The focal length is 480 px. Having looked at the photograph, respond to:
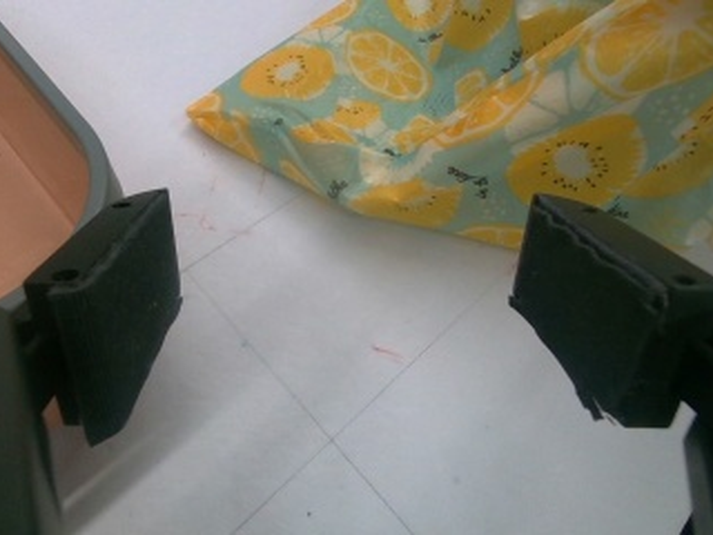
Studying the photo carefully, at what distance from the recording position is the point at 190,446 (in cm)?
16.4

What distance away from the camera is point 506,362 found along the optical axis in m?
0.208

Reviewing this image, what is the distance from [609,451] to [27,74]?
9.31 inches

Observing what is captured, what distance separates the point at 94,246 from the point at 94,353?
0.72 inches

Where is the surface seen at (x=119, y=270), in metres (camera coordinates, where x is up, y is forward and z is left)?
(-0.001, 0.078, 0.040)

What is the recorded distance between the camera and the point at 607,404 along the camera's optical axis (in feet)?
0.287

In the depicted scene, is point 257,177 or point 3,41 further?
point 257,177

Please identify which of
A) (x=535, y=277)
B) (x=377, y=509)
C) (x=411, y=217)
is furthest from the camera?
(x=411, y=217)

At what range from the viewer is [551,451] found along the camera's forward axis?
19.2cm

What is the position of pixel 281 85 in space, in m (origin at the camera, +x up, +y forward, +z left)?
(0.087, 0.228, 0.036)

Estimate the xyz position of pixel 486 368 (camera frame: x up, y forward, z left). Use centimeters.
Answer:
(-4.2, 20.5, -5.3)

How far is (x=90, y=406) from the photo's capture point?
75 millimetres

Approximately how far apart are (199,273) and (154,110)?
0.331ft

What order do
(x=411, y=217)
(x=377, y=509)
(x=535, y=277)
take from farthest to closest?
1. (x=411, y=217)
2. (x=377, y=509)
3. (x=535, y=277)

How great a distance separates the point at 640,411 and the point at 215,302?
0.502 feet

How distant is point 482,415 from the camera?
0.637 ft

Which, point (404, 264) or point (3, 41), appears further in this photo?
point (404, 264)

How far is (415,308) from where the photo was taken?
0.213 meters

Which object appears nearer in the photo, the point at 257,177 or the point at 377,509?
the point at 377,509

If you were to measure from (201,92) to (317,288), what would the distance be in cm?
13.1

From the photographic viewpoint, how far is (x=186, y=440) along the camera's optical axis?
16.5 centimetres

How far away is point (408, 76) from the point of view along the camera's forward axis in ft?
0.809

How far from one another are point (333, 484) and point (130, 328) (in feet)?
0.371
